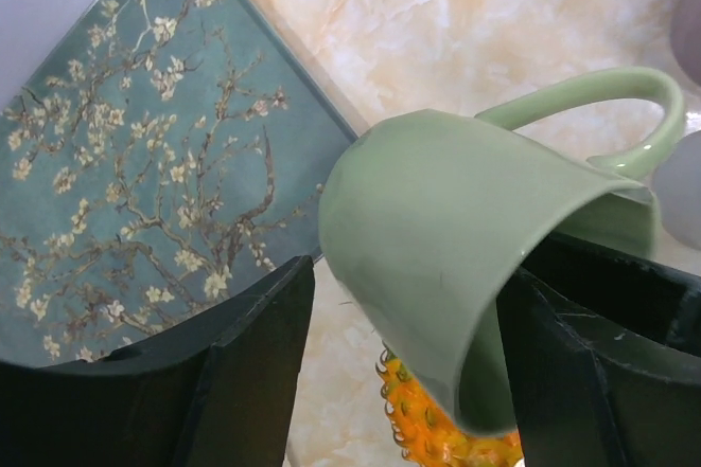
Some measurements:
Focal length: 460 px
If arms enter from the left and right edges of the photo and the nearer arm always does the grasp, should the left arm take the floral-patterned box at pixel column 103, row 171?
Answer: yes
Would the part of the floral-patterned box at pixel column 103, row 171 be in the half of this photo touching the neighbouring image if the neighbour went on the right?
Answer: no
